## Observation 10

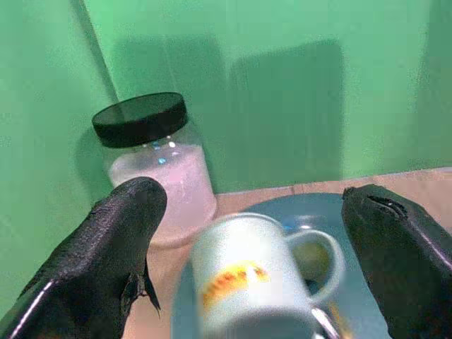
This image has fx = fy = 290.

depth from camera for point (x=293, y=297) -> I'd estimate 16.8 centimetres.
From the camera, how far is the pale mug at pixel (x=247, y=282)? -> It's 17.1 centimetres away.
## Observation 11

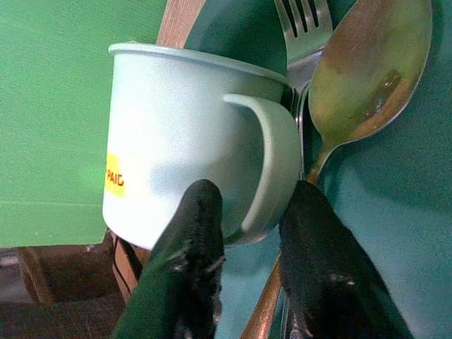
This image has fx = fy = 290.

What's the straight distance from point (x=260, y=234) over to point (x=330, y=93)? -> Somewhere around 5.8 centimetres.
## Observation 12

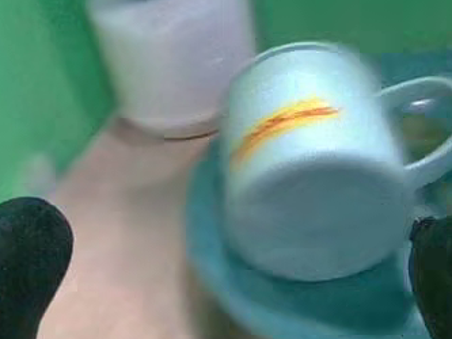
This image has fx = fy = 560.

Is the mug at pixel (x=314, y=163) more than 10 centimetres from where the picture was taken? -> Yes.
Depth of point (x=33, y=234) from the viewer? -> 8.6 centimetres or so.
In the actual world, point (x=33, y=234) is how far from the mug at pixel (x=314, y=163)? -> Looks like 12.1 centimetres.
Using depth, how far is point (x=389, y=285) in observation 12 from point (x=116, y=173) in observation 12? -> Estimated: 18.3 centimetres.
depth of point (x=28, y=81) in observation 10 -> About 24.7 centimetres from the camera.
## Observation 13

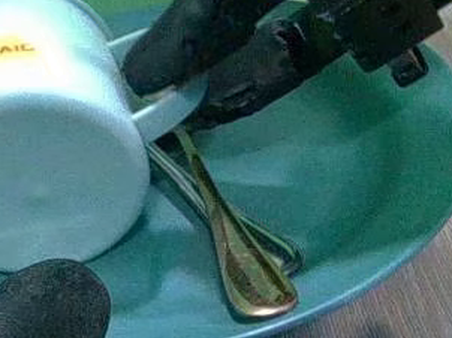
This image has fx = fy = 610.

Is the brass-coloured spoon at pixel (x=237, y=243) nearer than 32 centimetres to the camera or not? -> Yes.
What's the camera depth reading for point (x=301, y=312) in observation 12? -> Its depth is about 21.2 centimetres.
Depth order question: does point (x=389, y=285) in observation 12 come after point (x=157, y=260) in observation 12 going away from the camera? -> No.
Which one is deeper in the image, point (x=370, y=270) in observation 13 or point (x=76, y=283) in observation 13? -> It would be point (x=370, y=270) in observation 13.
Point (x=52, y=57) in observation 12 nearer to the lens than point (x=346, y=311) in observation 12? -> No.
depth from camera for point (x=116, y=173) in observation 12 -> Somewhere near 34.0 centimetres.
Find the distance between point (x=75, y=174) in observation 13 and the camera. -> Roughly 18.3 centimetres from the viewpoint.
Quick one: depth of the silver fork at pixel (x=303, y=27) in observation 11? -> About 12.1 centimetres.
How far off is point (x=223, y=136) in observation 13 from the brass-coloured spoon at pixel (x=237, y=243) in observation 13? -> approx 7.6 centimetres
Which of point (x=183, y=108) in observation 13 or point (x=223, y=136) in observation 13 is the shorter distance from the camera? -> Point (x=183, y=108) in observation 13 is the nearer one.
